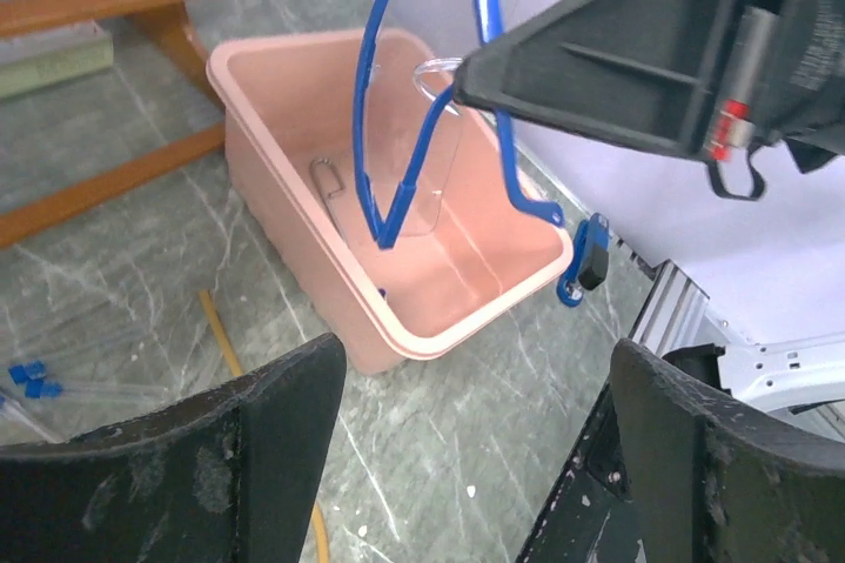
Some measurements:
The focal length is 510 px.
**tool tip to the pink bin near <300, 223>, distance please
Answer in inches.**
11.3 in.

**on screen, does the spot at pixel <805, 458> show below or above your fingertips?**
Below.

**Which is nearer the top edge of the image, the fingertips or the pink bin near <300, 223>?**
The pink bin near <300, 223>.

